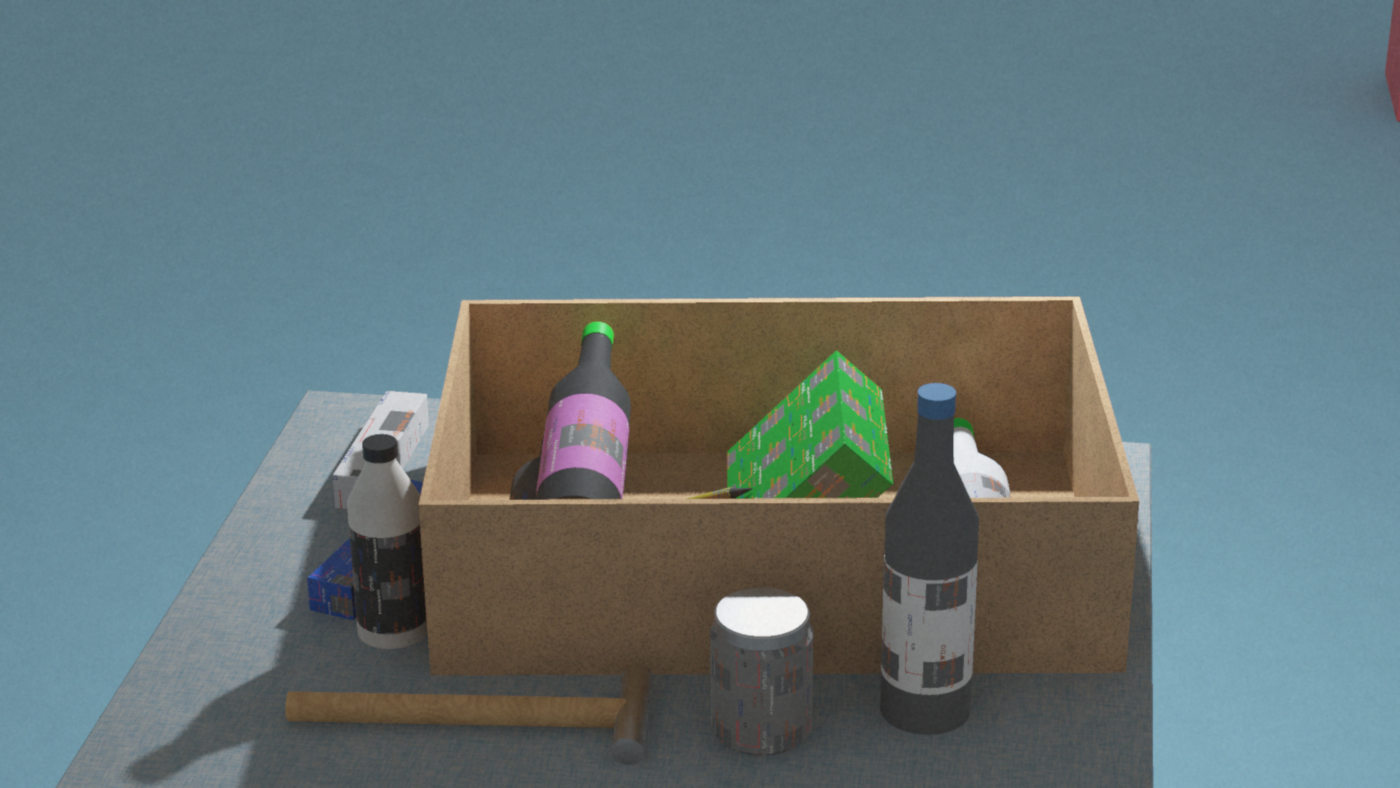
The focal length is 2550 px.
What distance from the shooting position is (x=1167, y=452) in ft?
12.948

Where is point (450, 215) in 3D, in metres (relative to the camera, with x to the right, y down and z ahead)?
(-0.469, -0.336, 4.798)

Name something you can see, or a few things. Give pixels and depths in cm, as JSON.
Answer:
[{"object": "bottle", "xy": [929, 581], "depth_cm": 205.1}, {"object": "box", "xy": [818, 441], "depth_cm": 230.1}]

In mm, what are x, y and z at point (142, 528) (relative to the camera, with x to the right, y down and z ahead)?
(-824, 199, 3769)

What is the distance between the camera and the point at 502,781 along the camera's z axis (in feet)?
6.781

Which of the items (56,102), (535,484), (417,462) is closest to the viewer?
(535,484)

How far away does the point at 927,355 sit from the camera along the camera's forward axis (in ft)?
8.197

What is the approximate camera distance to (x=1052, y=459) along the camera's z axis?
2532 millimetres

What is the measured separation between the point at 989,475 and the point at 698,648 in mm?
346

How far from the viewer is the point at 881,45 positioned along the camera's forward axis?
5616 millimetres

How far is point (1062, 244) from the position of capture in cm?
465.2

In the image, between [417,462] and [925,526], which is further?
[417,462]

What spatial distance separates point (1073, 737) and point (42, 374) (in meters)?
2.550

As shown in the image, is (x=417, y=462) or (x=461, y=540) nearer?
(x=461, y=540)

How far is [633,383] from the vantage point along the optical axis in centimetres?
251.5

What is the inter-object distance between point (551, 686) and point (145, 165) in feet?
10.127

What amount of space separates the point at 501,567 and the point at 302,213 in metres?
2.765

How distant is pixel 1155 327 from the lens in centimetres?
434.0
